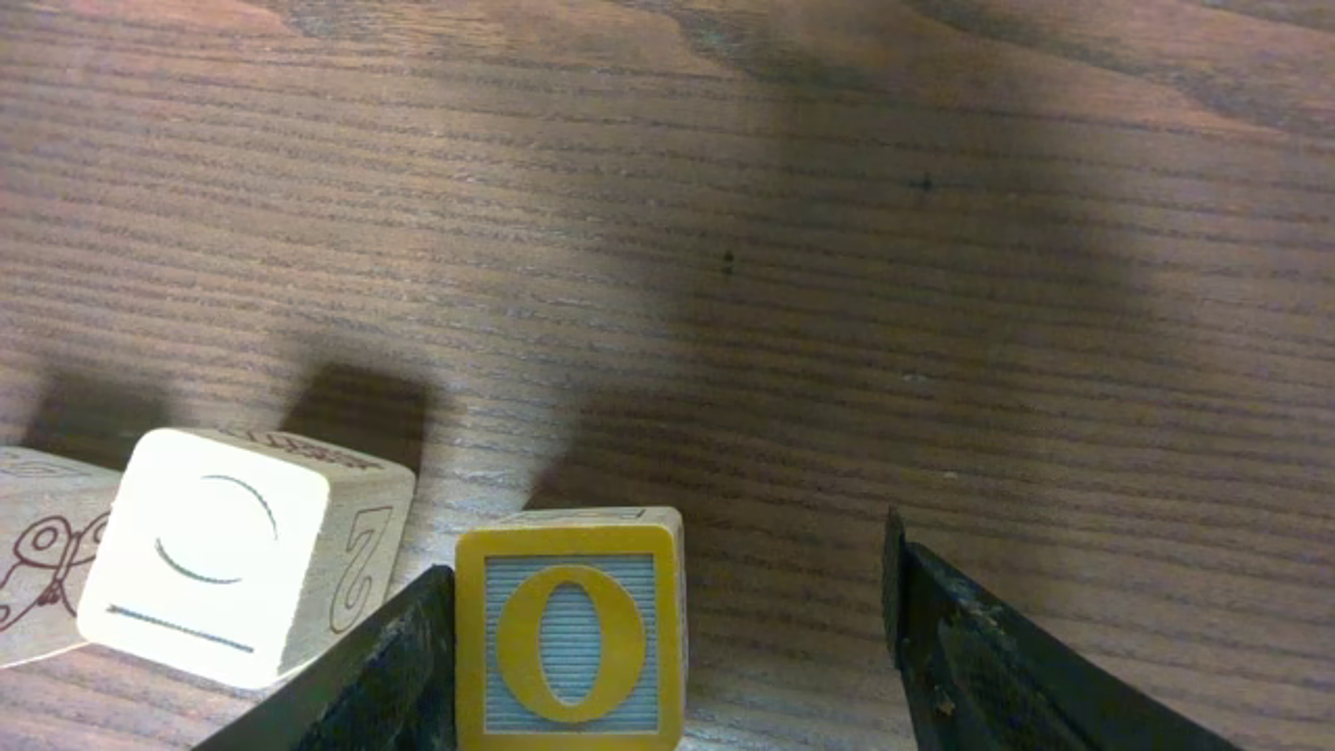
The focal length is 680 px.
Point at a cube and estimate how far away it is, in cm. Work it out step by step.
Position in the image: (57, 491)
Edge pixels: (60, 457), (60, 651)
Span in the image = 651 - 457 = 194 px
True span: about 3.2 cm
Distance = focal length * true span / span in the image = 680 * 3.2 / 194 = 11.2 cm
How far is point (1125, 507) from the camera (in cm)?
11.3
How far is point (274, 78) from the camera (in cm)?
13.4
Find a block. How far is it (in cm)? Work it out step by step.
Position in the image: (568, 574)
Edge pixels: (458, 629), (686, 627)
Span in the image = sqrt((686 - 458)^2 + (629 - 627)^2) = 228 px
True span: about 3.0 cm
Distance = focal length * true span / span in the image = 680 * 3.0 / 228 = 8.9 cm
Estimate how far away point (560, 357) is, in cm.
12.3
